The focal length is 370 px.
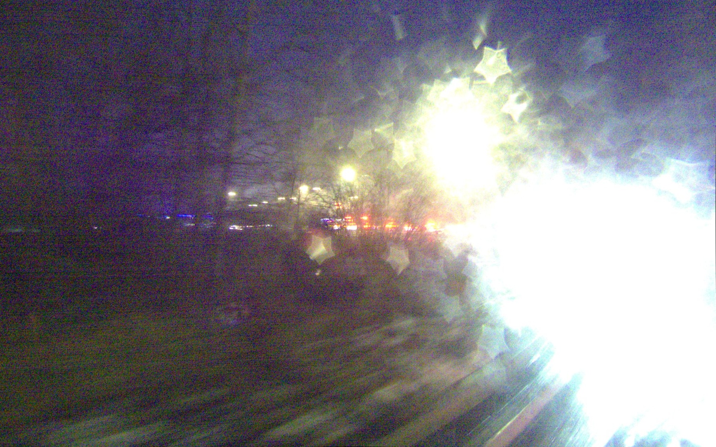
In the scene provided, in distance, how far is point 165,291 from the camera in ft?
38.4

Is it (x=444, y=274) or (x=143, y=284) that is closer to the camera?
(x=143, y=284)

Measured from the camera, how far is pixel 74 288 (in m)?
4.46

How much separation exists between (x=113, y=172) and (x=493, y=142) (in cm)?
684

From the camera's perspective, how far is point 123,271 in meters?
4.68

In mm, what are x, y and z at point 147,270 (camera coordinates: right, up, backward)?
(-2637, -638, -4743)

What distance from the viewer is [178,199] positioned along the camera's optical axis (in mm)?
5494

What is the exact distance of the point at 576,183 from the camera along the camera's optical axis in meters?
51.5

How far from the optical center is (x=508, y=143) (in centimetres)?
752

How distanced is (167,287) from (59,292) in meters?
7.76

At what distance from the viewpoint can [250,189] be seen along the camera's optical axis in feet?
25.1

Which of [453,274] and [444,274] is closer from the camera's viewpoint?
[453,274]

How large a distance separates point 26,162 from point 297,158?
4645 millimetres

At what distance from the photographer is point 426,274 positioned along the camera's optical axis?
21.5 ft

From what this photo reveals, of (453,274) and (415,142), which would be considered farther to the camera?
(415,142)

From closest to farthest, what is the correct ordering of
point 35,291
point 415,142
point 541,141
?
point 35,291
point 541,141
point 415,142

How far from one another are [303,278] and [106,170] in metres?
4.20

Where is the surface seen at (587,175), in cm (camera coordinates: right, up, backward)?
(3314, 597, -5230)

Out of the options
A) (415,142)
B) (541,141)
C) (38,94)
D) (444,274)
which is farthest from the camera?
(415,142)

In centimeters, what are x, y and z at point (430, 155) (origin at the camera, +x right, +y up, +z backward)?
(258, 203, -1230)

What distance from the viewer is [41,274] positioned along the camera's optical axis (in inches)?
184

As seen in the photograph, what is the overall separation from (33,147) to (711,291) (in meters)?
12.2

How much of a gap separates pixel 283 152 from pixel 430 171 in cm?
531
